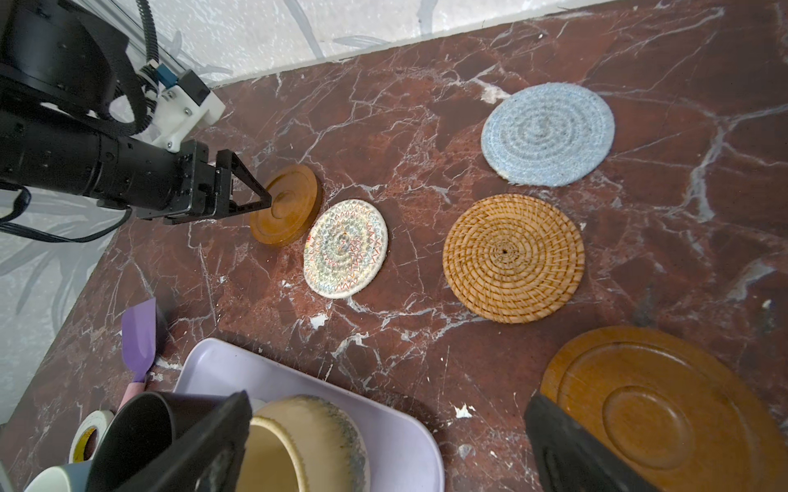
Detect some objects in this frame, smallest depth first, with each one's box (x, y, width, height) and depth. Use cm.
1. brown wooden plate: [541, 326, 247, 166], 16.0 cm
2. beige ceramic pot: [236, 395, 134, 97], 16.2 cm
3. lavender plastic tray: [174, 338, 270, 154], 21.2 cm
4. black cup: [86, 392, 141, 100], 22.1 cm
5. woven rattan coaster: [443, 194, 141, 129], 23.1 cm
6. multicolored round coaster: [481, 83, 134, 104], 25.2 cm
7. multicolored round coaster: [304, 199, 84, 99], 30.1 cm
8. tape roll: [69, 410, 45, 53], 35.8 cm
9. purple spatula: [119, 298, 38, 111], 38.1 cm

